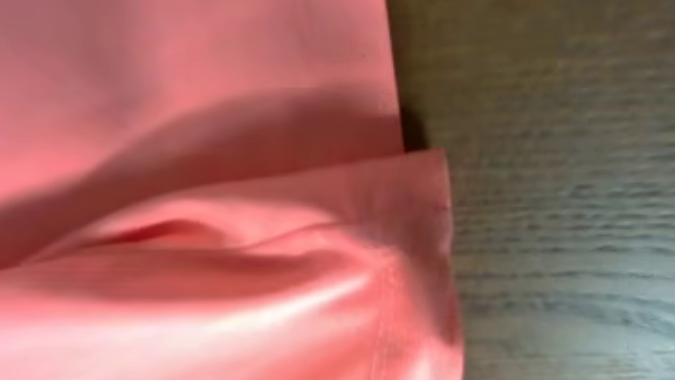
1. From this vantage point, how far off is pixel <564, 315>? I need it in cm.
14.0
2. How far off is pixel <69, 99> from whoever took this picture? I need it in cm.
14.0
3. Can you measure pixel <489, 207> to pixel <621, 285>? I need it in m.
0.037
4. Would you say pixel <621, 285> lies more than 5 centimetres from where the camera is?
yes
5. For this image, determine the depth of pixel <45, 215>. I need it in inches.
5.9
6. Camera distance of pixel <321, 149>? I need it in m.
0.135
